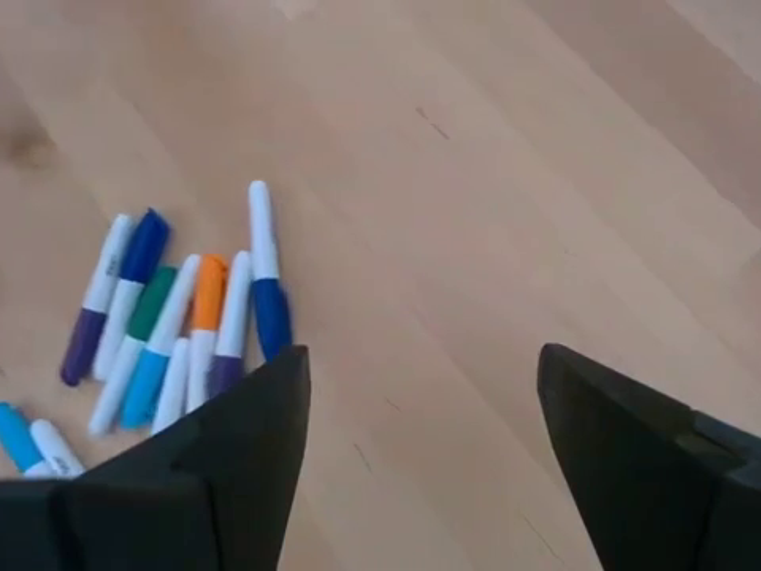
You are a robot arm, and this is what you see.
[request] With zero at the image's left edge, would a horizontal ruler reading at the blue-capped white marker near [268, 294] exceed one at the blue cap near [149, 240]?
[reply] yes
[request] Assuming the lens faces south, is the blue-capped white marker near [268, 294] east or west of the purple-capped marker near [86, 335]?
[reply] west
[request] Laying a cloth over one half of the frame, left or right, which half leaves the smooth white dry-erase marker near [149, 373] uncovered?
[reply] right
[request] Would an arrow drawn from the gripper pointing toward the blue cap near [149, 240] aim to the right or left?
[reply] left
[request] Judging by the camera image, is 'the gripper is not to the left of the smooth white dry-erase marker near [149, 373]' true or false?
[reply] true
